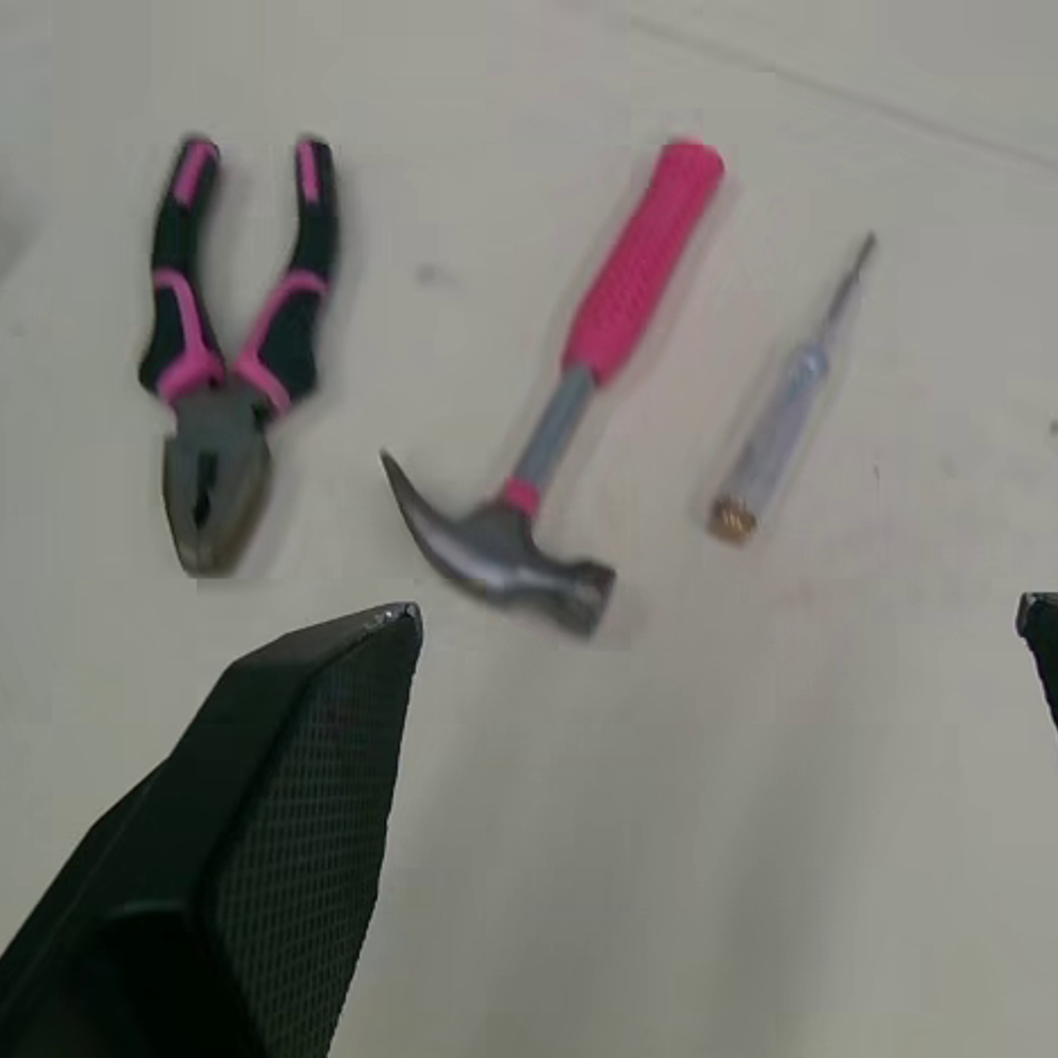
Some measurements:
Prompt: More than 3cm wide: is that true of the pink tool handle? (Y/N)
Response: N

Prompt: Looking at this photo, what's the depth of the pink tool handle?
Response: 27.4cm

